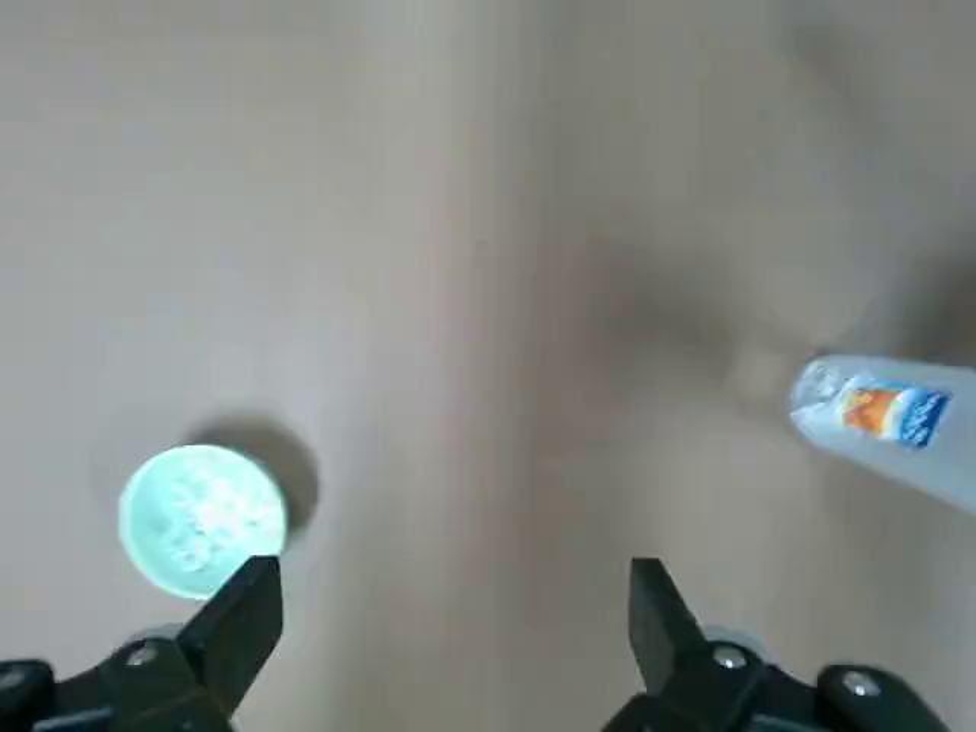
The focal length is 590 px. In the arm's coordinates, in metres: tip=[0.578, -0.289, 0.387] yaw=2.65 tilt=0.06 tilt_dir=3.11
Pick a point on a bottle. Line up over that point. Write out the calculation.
Bottle: pixel (900, 418)
Spot straight below the gripper: (467, 386)
Gap right in the picture ≈ 0.308 m
Gap up in the picture ≈ -0.008 m
Picture right, in the arm's axes = (cos(yaw), sin(yaw)) = (cos(2.65), sin(2.65)) = (-0.882, 0.472)
Picture up, in the arm's axes = (-sin(yaw), cos(yaw)) = (-0.472, -0.882)
Move = gap right · picture right + gap up · picture up = 0.308 · (-0.882, 0.472) + (-0.008) · (-0.472, -0.882) = (-0.268, 0.152) m
Target = tip + move = (0.578, -0.289) + (-0.268, 0.152) = (0.310, -0.137) m
Length of the move = √((-0.268)² + 0.152²) = 0.308 m
Lined up already (within 0.02 m)? 0.308 ≥ 0.02, so no
